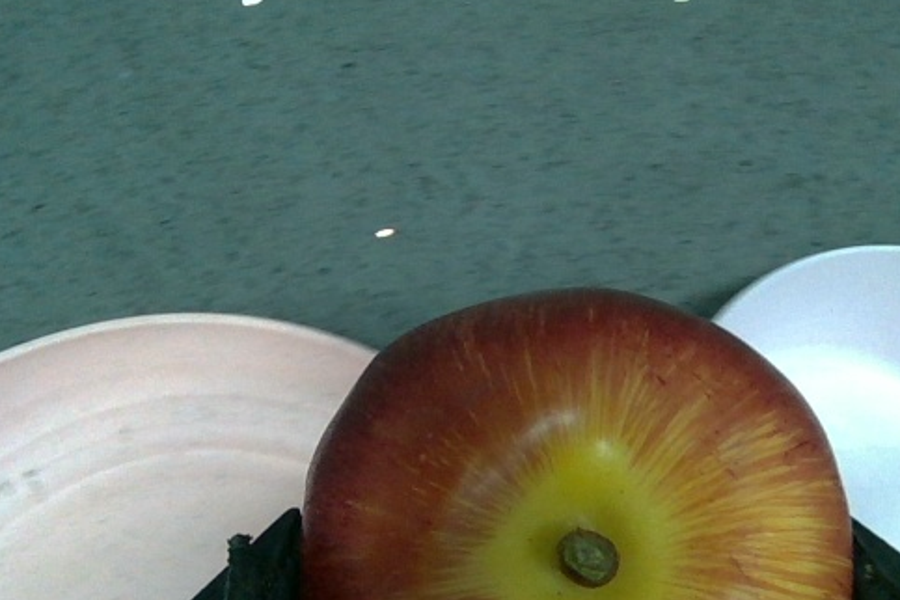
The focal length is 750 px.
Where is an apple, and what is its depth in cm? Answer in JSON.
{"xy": [576, 558], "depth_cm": 7.9}
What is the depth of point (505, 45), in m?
0.27
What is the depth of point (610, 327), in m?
0.09
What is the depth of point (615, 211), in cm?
24.7
